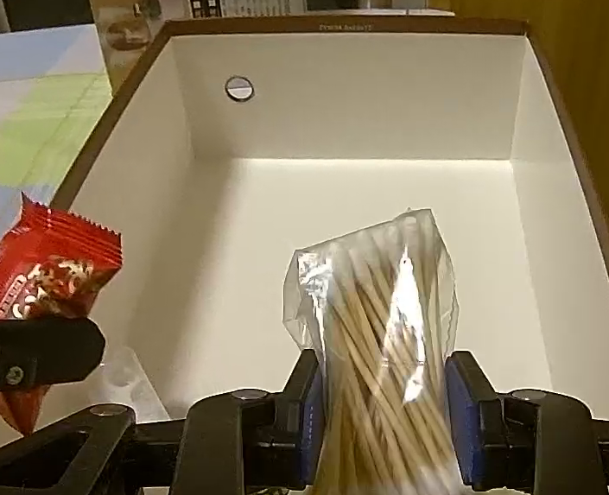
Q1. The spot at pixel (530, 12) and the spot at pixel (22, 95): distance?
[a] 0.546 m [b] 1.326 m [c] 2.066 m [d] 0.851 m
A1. [a] 0.546 m

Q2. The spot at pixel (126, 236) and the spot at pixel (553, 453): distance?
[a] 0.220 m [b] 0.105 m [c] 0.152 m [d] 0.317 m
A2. [d] 0.317 m

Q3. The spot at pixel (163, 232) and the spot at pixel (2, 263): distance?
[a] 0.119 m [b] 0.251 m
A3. [b] 0.251 m

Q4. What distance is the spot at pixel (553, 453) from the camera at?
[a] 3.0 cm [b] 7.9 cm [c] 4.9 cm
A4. [b] 7.9 cm

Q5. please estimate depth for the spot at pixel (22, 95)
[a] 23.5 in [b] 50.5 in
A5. [a] 23.5 in

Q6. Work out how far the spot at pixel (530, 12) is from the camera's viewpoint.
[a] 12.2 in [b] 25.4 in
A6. [b] 25.4 in

